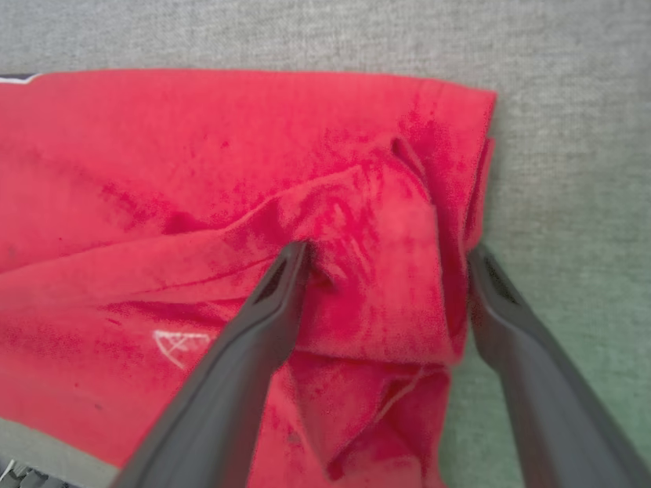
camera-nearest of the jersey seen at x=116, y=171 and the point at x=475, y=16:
The point at x=475, y=16
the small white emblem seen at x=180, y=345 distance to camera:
12.9 centimeters
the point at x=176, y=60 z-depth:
12.5 centimeters
